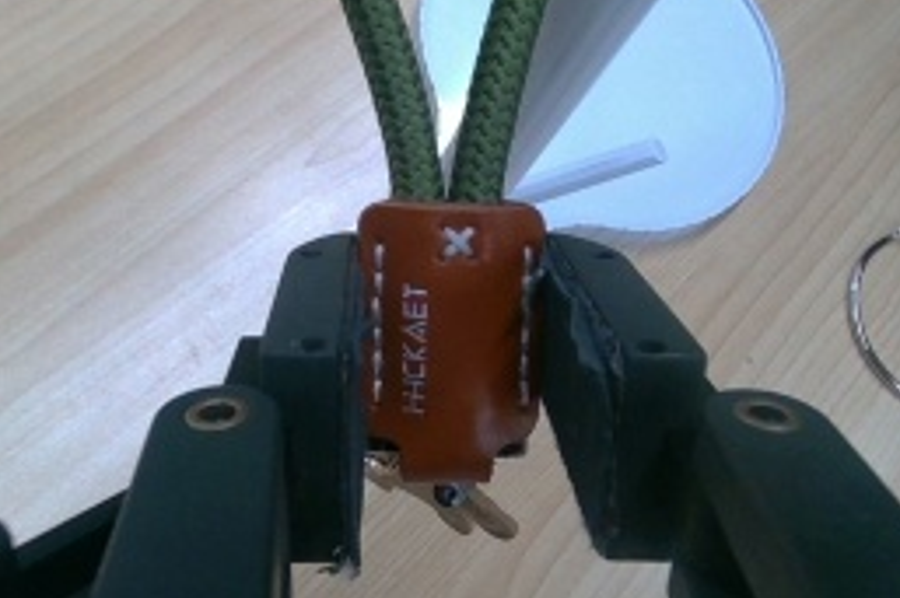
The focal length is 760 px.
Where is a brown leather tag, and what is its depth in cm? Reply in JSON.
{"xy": [450, 253], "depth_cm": 9.6}
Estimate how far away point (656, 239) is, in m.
0.317
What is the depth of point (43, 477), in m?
0.248
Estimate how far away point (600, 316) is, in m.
0.086
